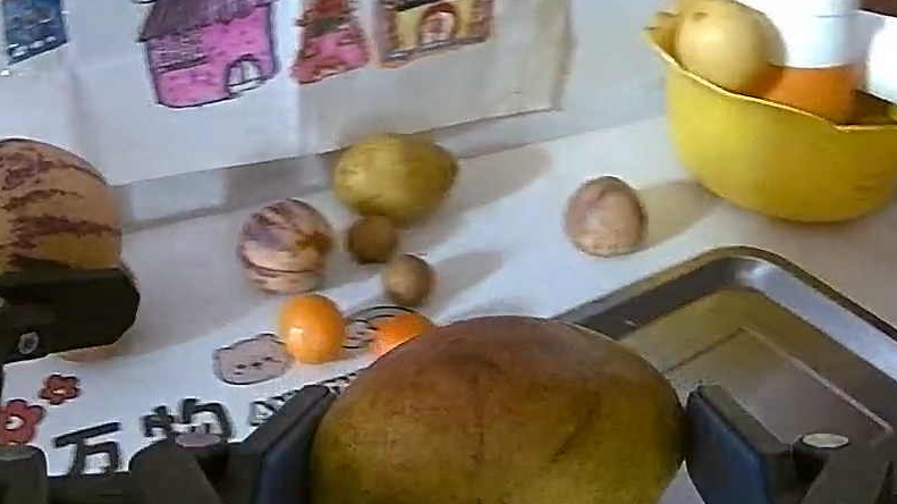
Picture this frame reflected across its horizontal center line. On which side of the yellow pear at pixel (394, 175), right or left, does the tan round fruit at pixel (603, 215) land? right
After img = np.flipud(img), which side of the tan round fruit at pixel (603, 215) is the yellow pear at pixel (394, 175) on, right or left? left
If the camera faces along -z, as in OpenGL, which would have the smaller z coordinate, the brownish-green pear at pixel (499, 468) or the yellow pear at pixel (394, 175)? the yellow pear
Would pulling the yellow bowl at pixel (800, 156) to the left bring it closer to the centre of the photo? yes
